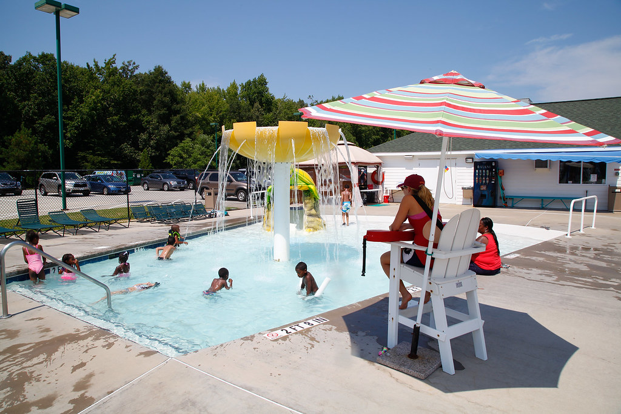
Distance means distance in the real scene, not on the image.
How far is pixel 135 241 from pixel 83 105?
4353 cm

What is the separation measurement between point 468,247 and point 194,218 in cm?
1291

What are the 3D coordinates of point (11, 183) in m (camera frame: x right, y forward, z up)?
(-20.15, 25.62, 1.55)

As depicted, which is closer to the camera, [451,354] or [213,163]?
[451,354]

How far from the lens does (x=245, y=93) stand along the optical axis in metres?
64.6

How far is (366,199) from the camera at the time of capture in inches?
901

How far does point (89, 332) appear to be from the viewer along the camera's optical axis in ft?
14.2

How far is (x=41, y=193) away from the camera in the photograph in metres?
28.1

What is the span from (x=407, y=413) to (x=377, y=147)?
83.0ft

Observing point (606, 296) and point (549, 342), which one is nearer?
point (549, 342)

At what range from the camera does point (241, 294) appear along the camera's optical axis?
21.8 feet

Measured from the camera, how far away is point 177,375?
3373 millimetres

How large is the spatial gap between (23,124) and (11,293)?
4278 cm

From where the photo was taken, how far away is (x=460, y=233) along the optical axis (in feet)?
12.0

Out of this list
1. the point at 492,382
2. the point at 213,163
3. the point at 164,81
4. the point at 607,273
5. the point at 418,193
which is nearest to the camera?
the point at 492,382

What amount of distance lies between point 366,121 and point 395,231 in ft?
3.75

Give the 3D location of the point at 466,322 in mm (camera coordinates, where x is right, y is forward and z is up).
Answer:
(1517, 3689, -1125)

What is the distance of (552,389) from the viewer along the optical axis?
3.23 m

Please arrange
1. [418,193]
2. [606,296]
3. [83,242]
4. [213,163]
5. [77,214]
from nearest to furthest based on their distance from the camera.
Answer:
[418,193] → [606,296] → [83,242] → [77,214] → [213,163]

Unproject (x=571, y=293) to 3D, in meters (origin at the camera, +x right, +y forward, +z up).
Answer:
(4.02, 5.85, -1.34)

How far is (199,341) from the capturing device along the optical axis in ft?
15.3

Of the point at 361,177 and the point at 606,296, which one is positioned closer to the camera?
the point at 606,296

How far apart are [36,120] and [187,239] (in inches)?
1684
